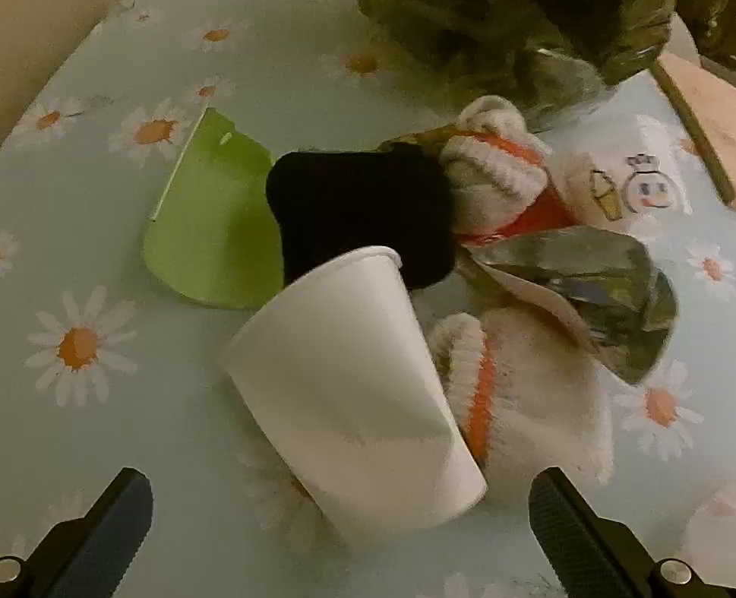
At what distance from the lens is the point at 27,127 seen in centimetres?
27.5

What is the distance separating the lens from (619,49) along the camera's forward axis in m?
0.223

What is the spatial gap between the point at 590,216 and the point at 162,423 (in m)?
0.230

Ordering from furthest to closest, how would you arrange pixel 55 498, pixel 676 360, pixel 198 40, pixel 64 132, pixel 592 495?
1. pixel 198 40
2. pixel 64 132
3. pixel 676 360
4. pixel 592 495
5. pixel 55 498

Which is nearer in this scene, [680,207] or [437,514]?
[437,514]

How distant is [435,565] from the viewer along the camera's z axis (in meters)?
0.168

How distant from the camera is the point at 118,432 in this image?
0.591 feet

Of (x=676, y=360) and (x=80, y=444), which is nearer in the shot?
(x=80, y=444)

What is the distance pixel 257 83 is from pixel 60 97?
166 millimetres

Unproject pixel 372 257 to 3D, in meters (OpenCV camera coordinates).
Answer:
(0.002, -0.014, 0.152)

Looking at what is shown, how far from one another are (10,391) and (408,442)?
7.68 inches

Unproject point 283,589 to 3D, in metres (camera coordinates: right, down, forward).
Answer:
(-0.032, 0.114, 0.157)

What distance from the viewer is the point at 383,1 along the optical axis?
0.842 feet

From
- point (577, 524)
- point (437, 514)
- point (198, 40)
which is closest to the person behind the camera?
point (577, 524)

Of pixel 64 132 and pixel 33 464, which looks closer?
pixel 33 464

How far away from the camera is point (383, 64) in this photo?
33.2 centimetres

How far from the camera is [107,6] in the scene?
0.409 m

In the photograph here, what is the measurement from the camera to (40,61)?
32.3 centimetres

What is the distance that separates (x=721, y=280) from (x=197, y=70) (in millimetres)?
417

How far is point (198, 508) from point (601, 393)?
0.568 ft

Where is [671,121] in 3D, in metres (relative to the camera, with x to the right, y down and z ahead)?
(0.295, -0.178, 0.363)

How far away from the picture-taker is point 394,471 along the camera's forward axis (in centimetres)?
13.8

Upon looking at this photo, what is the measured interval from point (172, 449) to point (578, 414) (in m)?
0.167
